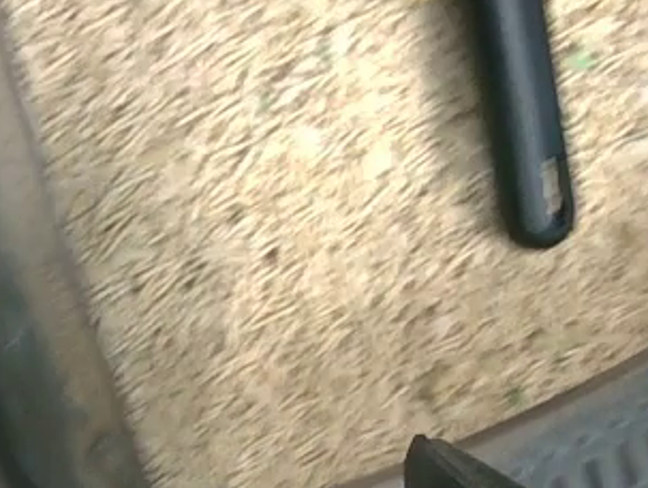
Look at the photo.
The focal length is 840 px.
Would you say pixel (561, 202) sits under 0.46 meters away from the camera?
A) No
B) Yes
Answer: B) Yes
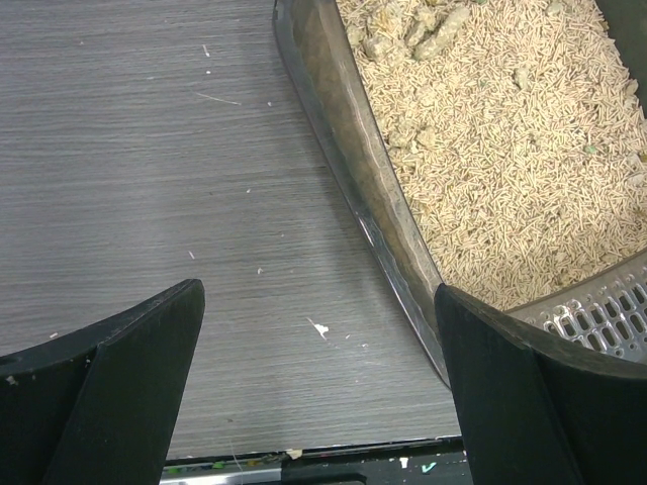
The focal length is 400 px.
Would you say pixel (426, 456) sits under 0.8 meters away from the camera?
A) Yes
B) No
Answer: A) Yes
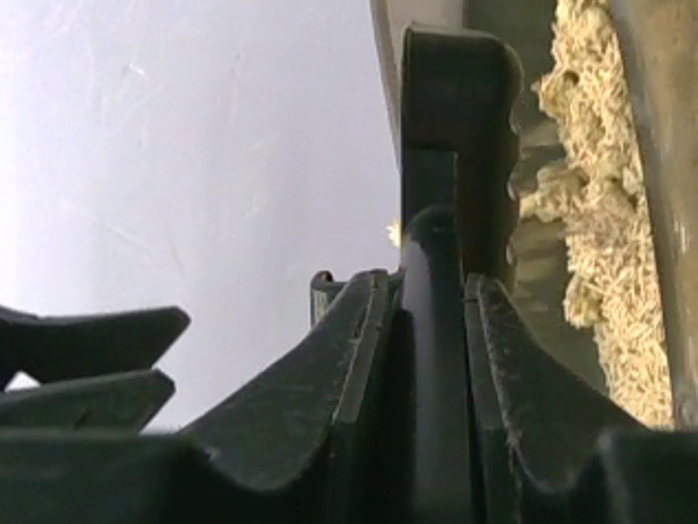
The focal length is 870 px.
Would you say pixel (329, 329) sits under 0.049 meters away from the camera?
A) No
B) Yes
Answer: A) No
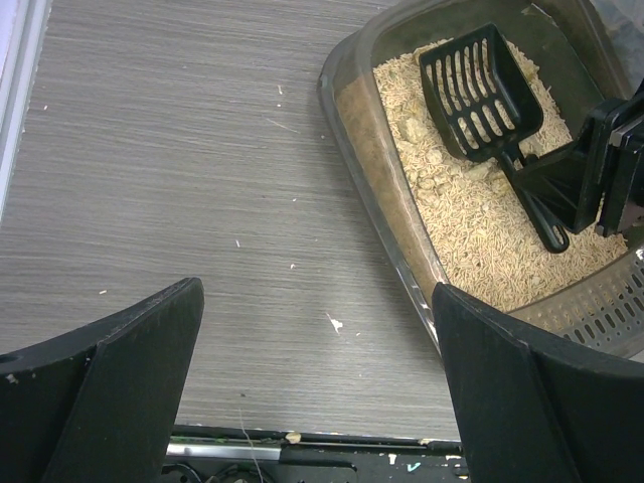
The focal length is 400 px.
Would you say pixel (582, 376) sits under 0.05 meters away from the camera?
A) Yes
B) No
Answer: B) No
